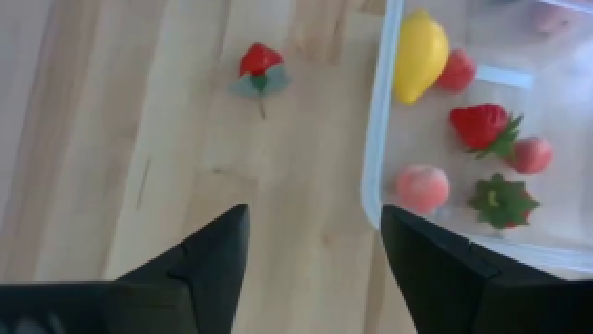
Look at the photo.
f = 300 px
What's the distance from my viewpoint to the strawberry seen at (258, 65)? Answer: 7.8in
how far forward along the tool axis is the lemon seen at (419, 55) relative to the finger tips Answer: 4.4in
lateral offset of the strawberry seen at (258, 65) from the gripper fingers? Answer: left 1.4in
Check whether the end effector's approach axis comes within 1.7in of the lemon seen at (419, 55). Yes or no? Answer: no
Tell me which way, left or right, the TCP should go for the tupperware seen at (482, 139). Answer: right
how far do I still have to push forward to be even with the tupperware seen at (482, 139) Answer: 4.3in
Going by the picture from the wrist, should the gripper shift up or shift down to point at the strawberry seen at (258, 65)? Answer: up
